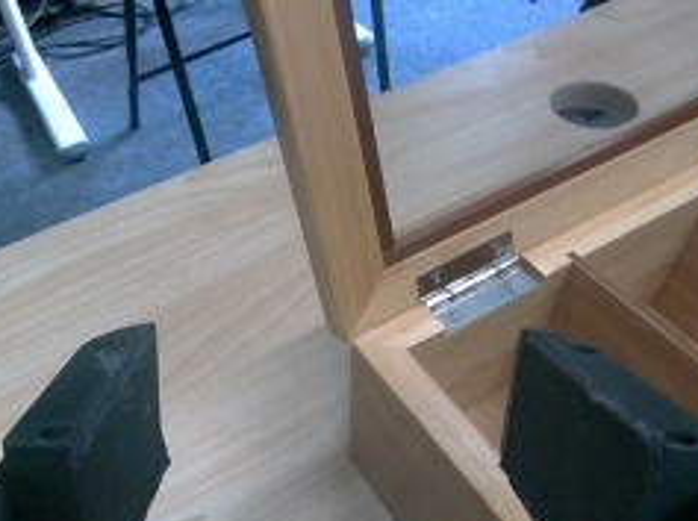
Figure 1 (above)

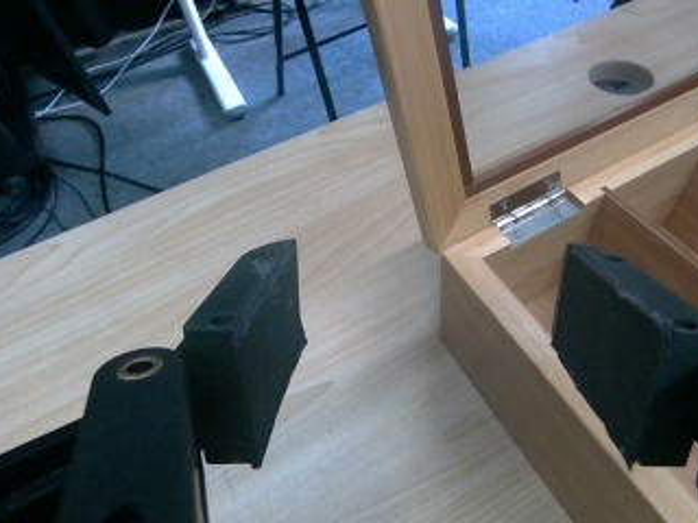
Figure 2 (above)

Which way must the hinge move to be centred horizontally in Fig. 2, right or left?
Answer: Left
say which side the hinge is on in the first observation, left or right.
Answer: Right
